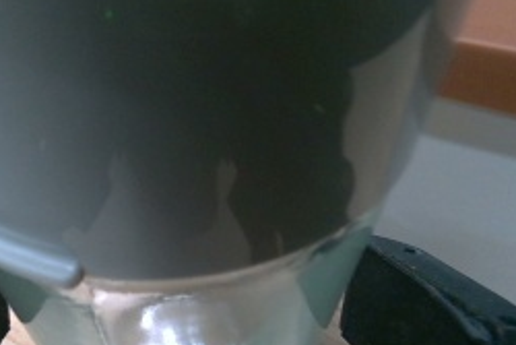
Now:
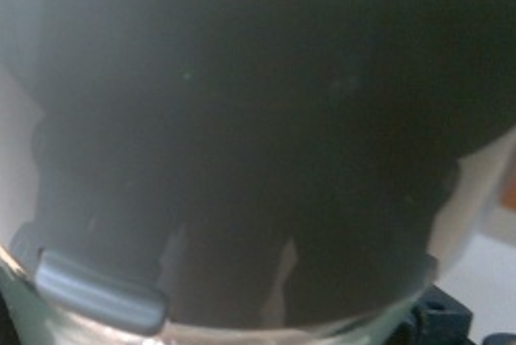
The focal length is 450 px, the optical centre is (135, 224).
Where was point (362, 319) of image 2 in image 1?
[316, 240]
